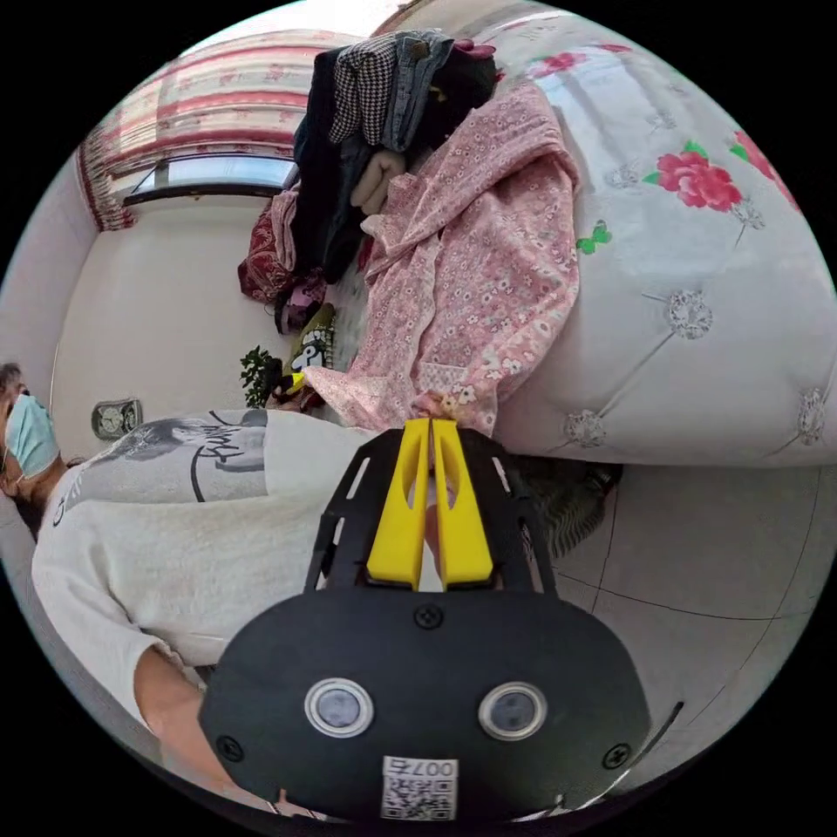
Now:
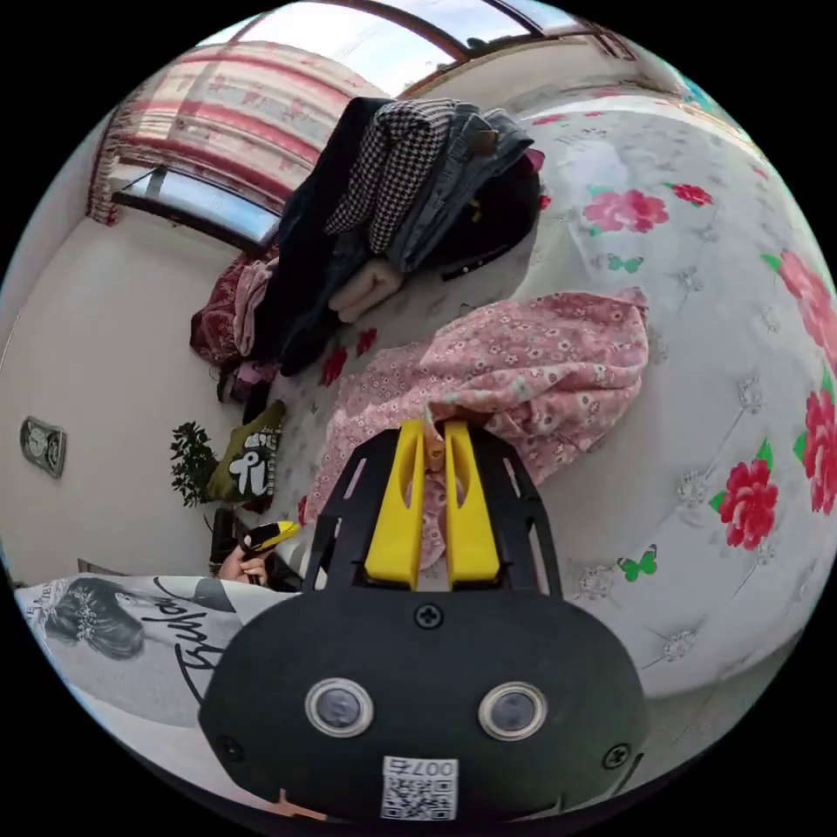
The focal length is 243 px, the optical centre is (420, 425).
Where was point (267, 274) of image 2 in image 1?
[294, 194]
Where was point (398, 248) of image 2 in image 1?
[387, 135]
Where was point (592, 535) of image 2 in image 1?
[546, 228]
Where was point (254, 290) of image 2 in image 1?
[286, 210]
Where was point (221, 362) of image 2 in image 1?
[273, 297]
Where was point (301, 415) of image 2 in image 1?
[347, 303]
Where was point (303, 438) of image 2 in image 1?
[350, 316]
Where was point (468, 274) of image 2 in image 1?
[451, 138]
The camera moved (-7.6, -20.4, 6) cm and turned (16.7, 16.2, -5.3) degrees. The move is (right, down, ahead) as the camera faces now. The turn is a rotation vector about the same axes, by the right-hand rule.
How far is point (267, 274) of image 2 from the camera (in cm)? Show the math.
Same point in image 1: (294, 194)
Lens distortion: too large to triangulate
Depth ≈ 50.2 cm
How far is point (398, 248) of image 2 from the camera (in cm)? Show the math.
Same point in image 1: (387, 135)
Lens distortion: too large to triangulate
Depth ≈ 35.4 cm
